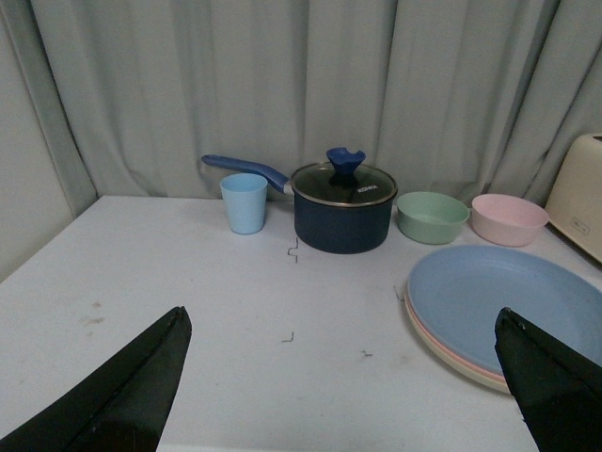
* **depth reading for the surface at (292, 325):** 452 mm
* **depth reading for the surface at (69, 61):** 586 mm
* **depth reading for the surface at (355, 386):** 379 mm
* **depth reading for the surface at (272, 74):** 593 mm
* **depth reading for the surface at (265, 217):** 696 mm
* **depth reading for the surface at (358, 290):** 512 mm
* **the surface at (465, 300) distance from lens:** 486 mm
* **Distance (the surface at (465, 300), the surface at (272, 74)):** 439 mm
